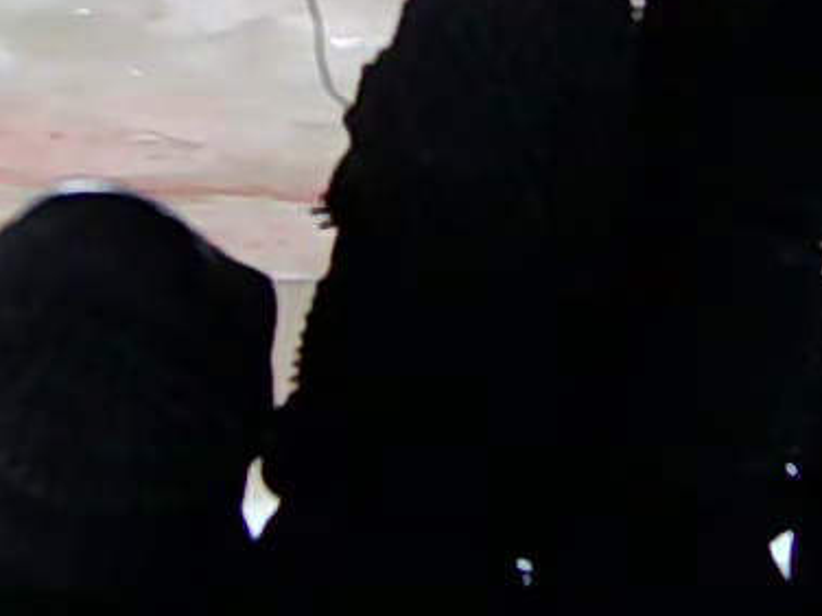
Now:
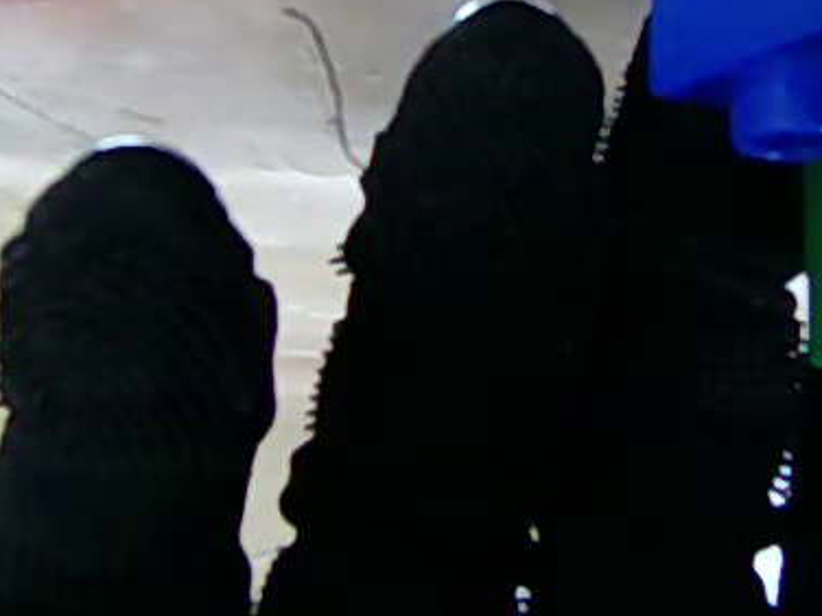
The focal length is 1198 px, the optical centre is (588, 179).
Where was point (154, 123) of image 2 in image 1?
out of view
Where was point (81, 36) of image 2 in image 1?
out of view
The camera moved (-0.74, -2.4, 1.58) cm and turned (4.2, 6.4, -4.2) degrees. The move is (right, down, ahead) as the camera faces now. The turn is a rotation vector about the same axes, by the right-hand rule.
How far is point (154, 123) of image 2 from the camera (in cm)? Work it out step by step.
Match in image 1: out of view, so can't triangulate
Depth ≈ 15.0 cm
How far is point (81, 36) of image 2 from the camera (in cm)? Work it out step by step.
Match in image 1: out of view, so can't triangulate
Depth ≈ 12.4 cm
